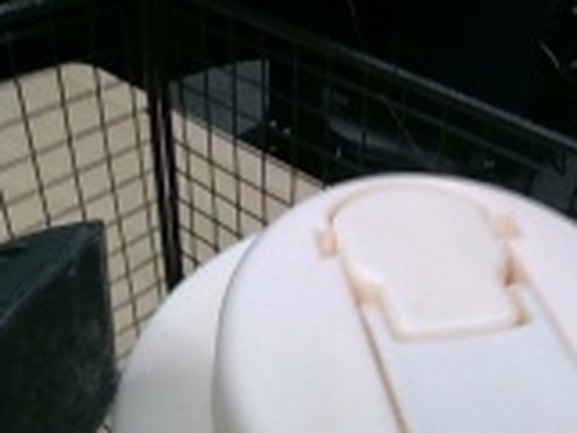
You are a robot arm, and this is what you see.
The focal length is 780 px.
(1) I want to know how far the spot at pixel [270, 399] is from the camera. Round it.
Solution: 9 centimetres
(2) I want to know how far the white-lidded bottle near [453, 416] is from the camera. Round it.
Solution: 8 centimetres
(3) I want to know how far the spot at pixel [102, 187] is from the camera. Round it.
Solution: 44 centimetres
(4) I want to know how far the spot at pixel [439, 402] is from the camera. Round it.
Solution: 9 centimetres
